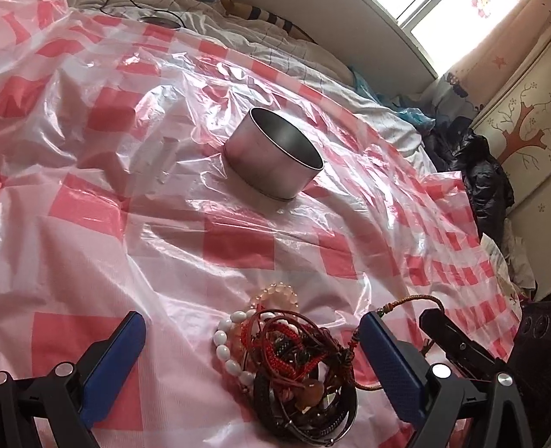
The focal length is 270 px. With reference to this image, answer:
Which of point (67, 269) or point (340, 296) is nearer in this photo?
point (67, 269)

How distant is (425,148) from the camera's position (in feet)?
3.430

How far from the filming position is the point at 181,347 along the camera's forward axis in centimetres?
12.1

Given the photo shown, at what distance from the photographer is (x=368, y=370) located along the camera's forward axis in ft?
0.638

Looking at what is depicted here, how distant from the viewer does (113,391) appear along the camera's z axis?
0.066 m

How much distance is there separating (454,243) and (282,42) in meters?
0.804

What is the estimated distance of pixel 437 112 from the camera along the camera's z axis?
3.718ft

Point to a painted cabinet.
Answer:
(546, 132)

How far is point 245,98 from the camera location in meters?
0.370

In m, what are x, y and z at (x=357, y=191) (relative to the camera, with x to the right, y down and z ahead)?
(0.117, -0.046, 0.364)

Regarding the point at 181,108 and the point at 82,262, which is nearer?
the point at 82,262

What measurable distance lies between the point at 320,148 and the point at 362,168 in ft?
0.408

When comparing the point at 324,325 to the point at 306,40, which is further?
the point at 306,40

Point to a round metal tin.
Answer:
(274, 158)

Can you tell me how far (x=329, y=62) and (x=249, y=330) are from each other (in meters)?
1.071

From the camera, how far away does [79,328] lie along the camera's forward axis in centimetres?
9.2

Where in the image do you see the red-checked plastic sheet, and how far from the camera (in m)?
(50, 201), 0.118 m

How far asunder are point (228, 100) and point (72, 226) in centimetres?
28.2

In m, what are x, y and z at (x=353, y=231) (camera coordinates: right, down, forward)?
(0.095, 0.009, 0.312)

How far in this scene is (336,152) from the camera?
19.02 inches
